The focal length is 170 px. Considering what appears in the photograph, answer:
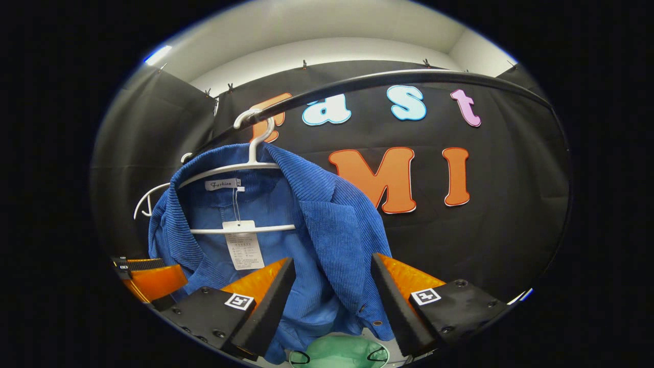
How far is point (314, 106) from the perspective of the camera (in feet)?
2.335

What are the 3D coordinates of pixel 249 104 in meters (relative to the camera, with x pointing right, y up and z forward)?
(-0.445, 0.534, 0.737)

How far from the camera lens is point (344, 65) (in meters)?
0.696

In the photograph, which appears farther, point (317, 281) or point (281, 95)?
point (281, 95)

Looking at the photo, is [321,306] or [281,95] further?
[281,95]

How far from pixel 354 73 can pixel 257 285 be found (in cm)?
101.4

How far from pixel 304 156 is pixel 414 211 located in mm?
564

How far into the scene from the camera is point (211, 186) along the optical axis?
0.596 feet

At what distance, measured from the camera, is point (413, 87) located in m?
0.636

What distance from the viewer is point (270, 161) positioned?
20.8cm

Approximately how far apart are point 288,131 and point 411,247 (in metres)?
0.860

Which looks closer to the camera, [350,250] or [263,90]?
[350,250]

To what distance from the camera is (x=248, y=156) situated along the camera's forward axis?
0.201 metres

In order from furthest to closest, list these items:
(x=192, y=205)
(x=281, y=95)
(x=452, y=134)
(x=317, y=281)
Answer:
1. (x=281, y=95)
2. (x=452, y=134)
3. (x=317, y=281)
4. (x=192, y=205)

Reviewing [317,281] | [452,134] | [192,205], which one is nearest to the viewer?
[192,205]

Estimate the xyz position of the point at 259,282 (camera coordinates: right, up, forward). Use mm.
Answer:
(-49, -78, 92)

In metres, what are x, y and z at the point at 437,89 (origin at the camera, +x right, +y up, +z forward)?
(0.627, 0.642, 0.611)

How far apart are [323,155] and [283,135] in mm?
228

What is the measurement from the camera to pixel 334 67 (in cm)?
70.3

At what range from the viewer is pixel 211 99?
0.675 metres

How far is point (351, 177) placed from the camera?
0.688m

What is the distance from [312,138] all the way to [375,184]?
1.182ft

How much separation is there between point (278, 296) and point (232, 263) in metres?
0.161
